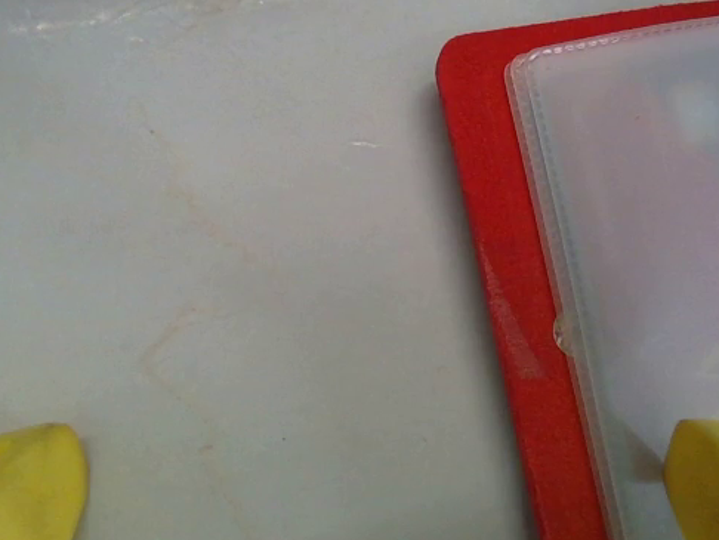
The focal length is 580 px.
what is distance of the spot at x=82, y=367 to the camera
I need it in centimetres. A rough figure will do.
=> 10 cm
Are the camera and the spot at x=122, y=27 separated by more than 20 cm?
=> no
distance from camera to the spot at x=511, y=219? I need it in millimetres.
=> 100 mm
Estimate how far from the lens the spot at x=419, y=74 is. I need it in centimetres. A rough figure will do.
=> 11 cm
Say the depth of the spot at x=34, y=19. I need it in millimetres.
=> 100 mm
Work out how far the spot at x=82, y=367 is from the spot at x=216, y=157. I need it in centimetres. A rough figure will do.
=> 4 cm
